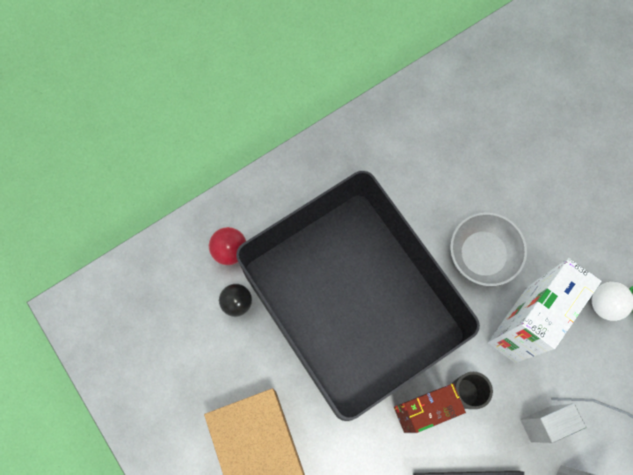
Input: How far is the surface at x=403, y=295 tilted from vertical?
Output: 90 deg
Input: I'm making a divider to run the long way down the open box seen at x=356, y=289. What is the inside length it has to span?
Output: 0.240 metres
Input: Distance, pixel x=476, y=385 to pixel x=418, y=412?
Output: 0.141 metres
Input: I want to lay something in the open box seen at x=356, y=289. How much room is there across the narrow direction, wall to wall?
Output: 0.193 metres
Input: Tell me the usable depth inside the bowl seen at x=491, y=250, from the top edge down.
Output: 0.025 metres
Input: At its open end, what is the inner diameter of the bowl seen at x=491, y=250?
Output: 0.093 metres
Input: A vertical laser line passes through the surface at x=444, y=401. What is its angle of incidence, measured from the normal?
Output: 0 deg
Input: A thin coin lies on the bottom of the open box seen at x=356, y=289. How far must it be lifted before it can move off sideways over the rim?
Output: 0.088 metres
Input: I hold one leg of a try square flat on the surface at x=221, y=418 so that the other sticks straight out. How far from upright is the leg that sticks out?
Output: 0 deg
